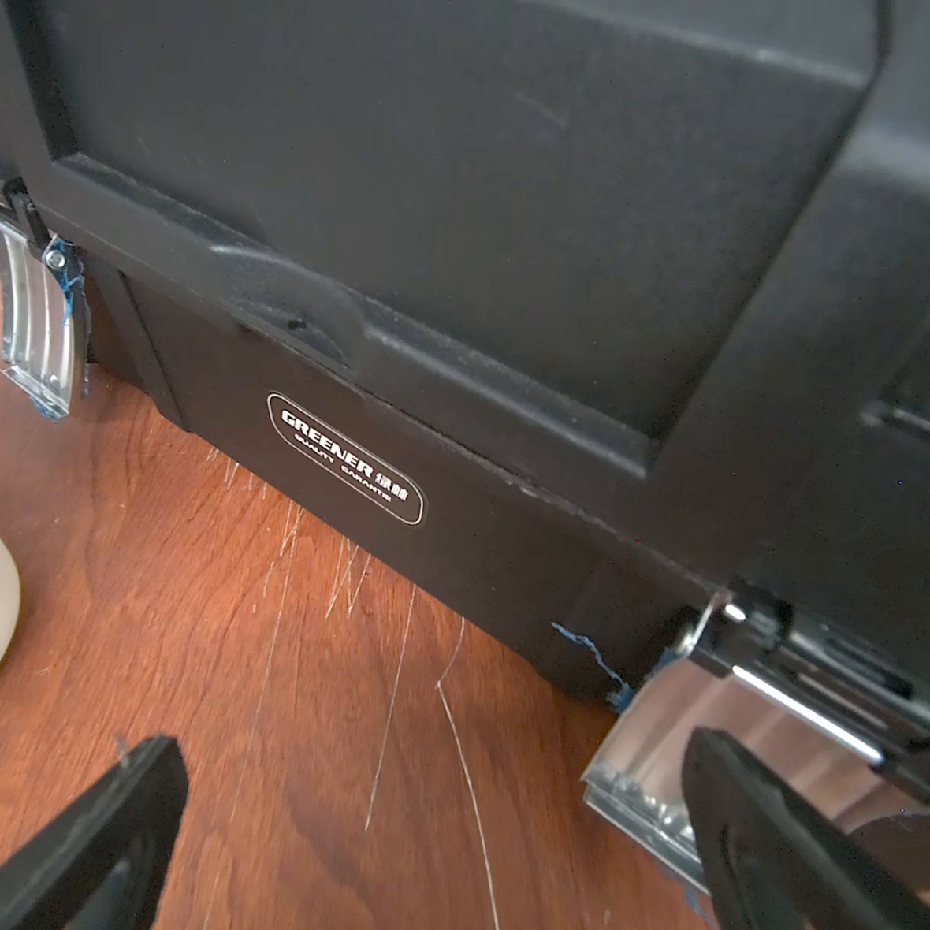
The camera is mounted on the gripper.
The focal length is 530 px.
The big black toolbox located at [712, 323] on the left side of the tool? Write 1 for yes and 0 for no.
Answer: 0
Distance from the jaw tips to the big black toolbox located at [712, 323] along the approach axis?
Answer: 12 millimeters
